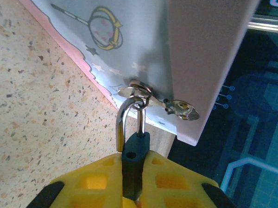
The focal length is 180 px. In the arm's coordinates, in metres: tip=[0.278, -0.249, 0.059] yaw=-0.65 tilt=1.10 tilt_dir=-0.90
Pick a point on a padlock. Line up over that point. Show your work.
Padlock: pixel (134, 148)
Spot straight below the gripper: (62, 128)
Gap right in the image: about 0.000 m
Gap up in the image: about 0.013 m (as if seen from straight overhead; perspective puts the point's pixel below the landing spot)
Image right, in the arm's axes = (cos(yaw), sin(yaw)) = (cos(-0.65), sin(-0.65)) = (0.796, -0.605)
Image up, in the arm's axes = (-sin(yaw), cos(yaw)) = (0.605, 0.796)
Move = gap right * image right + gap up * image up = 0.000 * (0.796, -0.605) + 0.013 * (0.605, 0.796) = (0.008, 0.010) m
New position = tip + move = (0.278, -0.249) + (0.008, 0.010) = (0.286, -0.239) m
Length of the move = sqrt(0.008^2 + 0.010^2) = 0.013 m
Lined up to begin with (within 0.02 m)? 0.013 < 0.02, so yes
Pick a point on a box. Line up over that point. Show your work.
Box: pixel (120, 28)
Spot straight below the gripper: (62, 128)
Gap right in the image: about 0.000 m
Gap up in the image: about 0.068 m
Image right, in the arm's axes = (cos(yaw), sin(yaw)) = (cos(-0.65), sin(-0.65)) = (0.796, -0.605)
Image up, in the arm's axes = (-sin(yaw), cos(yaw)) = (0.605, 0.796)
Move = gap right * image right + gap up * image up = 0.000 * (0.796, -0.605) + 0.068 * (0.605, 0.796) = (0.041, 0.054) m
New position = tip + move = (0.278, -0.249) + (0.041, 0.054) = (0.319, -0.195) m
Length of the move = sqrt(0.041^2 + 0.054^2) = 0.068 m
Lined up to begin with (within 0.02 m)? 0.068 >= 0.02, so no
